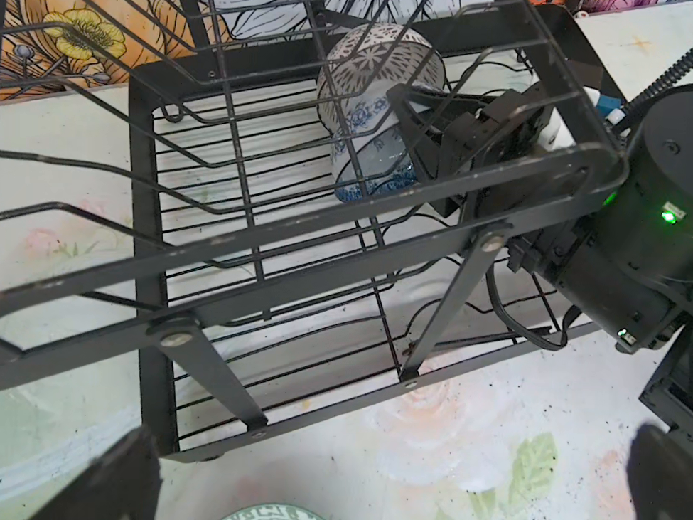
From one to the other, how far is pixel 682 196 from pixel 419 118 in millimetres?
170

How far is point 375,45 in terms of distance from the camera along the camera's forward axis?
13.55 inches

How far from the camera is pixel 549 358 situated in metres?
0.38

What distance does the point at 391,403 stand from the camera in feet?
1.21

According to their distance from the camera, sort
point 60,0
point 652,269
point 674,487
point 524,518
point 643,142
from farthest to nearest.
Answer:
point 60,0, point 524,518, point 652,269, point 643,142, point 674,487

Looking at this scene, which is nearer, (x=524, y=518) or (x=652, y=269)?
(x=652, y=269)

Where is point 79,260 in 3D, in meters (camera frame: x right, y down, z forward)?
(-0.207, -0.003, 0.407)

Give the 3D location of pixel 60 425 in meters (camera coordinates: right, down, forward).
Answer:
(-0.190, 0.100, 0.365)

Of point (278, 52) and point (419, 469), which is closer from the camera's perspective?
point (419, 469)

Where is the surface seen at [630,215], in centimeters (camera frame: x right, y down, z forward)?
(10.7, -1.6, 16.9)

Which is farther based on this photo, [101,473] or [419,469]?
[419,469]

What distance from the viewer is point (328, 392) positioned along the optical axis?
364mm

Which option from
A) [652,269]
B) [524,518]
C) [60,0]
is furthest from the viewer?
[60,0]

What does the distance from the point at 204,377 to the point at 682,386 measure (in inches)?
7.75

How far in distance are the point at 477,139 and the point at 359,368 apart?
0.19 m

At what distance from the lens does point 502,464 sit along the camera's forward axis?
0.35 meters

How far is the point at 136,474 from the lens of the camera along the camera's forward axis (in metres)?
0.10

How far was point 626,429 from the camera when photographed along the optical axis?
36.1 cm

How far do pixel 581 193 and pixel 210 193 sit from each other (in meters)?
0.34

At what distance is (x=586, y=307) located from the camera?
235 mm

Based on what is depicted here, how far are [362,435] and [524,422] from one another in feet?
0.40

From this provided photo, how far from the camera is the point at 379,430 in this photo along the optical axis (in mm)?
362

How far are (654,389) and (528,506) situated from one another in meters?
0.17
